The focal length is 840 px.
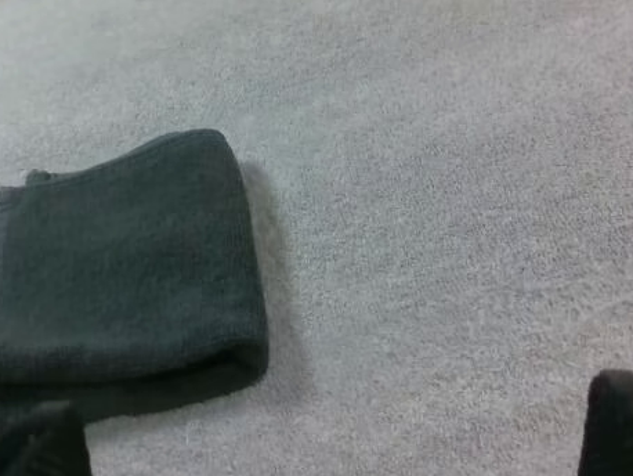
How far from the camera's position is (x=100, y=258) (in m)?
0.35

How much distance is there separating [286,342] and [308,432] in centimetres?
4.4

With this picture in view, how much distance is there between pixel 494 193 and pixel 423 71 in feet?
0.32

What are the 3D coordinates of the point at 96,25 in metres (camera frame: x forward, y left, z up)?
(0.551, 0.144, 0.139)

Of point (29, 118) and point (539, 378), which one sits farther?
point (29, 118)

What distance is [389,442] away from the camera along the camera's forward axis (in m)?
0.32

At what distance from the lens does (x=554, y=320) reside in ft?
1.11

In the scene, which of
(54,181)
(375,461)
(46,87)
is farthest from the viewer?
(46,87)

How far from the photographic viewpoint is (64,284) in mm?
345

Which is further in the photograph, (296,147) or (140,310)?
(296,147)

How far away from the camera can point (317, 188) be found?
41.2 centimetres

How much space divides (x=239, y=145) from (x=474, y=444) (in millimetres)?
209

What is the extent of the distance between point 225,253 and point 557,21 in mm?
231

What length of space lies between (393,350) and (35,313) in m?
0.15

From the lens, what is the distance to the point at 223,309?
342 millimetres

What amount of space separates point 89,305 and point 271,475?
10.0 centimetres

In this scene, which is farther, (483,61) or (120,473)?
(483,61)

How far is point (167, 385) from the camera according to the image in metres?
0.35

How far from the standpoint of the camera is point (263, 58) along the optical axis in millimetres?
491

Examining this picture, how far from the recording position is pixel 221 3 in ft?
1.77

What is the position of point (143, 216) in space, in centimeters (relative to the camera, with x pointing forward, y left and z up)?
(37.2, 7.7, 1.0)

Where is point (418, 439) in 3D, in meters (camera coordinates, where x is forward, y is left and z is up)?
(0.315, -0.038, -0.075)

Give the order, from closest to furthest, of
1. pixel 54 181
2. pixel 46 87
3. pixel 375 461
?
1. pixel 375 461
2. pixel 54 181
3. pixel 46 87
